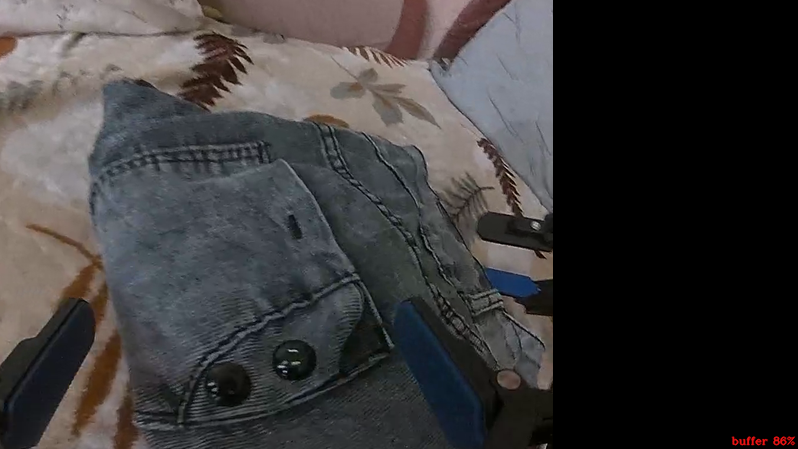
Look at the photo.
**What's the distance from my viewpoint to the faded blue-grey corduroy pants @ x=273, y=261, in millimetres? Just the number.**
131

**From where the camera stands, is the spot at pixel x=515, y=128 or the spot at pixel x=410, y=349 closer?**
spot at pixel x=410, y=349

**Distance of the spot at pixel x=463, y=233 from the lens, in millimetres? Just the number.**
293

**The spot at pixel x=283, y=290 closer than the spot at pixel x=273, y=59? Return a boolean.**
true

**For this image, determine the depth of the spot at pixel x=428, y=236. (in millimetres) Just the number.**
184

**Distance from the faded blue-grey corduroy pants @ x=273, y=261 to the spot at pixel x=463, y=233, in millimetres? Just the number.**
234

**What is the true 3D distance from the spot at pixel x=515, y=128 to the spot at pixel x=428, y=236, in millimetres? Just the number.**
424

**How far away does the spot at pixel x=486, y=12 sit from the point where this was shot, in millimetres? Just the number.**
501

